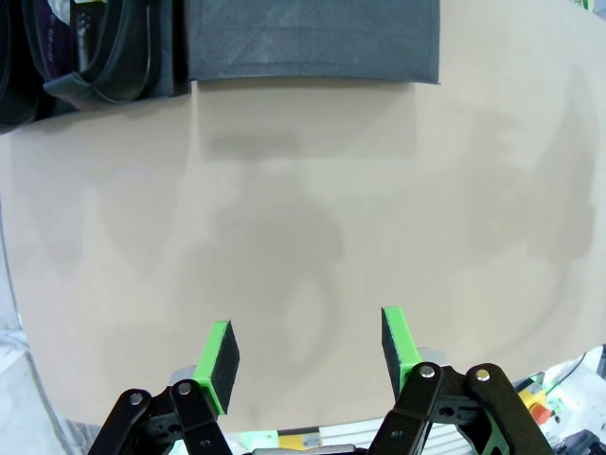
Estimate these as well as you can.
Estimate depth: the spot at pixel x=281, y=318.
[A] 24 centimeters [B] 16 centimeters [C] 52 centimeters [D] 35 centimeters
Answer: D
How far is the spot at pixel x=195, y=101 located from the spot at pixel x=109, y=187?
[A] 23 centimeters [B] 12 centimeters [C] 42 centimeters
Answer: B
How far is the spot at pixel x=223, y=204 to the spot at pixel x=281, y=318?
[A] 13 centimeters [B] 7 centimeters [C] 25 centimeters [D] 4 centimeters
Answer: A
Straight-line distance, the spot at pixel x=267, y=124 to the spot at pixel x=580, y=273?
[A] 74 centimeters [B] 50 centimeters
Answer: B
